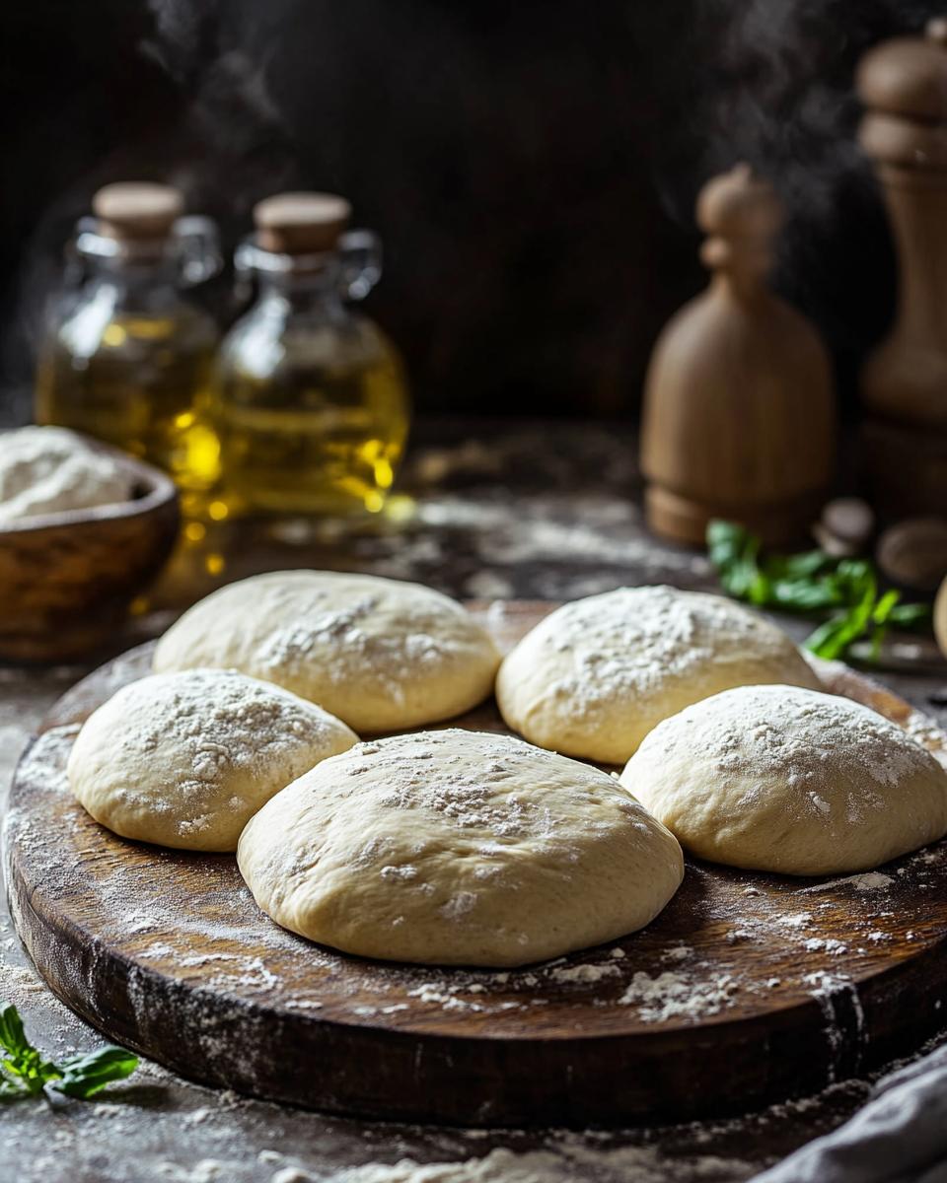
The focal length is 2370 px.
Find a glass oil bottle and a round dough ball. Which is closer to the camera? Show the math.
Glass oil bottle: at (137, 335), depth: about 116.2 cm
Round dough ball: at (457, 854), depth: about 80.0 cm
Compare the depths: 80.0 < 116.2
Closer: round dough ball
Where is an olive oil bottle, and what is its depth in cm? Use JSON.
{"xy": [308, 371], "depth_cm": 115.6}
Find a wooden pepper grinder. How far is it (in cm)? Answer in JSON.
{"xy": [738, 388], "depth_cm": 113.8}
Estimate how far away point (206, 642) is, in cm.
94.6
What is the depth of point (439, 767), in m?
0.835
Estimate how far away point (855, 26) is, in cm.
124.3
